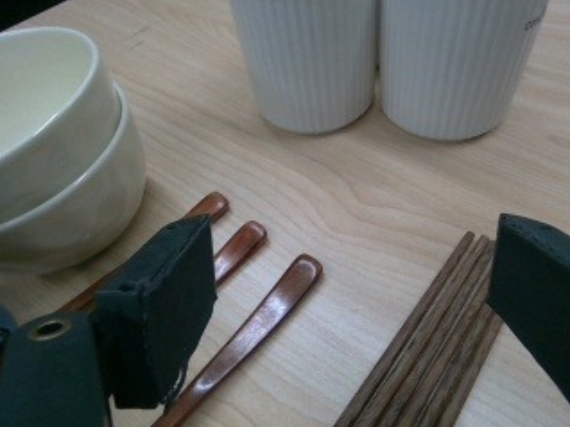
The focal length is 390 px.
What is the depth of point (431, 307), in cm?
18.1
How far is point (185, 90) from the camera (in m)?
0.31
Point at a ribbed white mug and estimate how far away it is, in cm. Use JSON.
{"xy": [457, 40], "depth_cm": 18.9}
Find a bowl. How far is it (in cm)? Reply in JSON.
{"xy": [29, 110], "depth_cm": 22.1}
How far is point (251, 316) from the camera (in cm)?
18.6
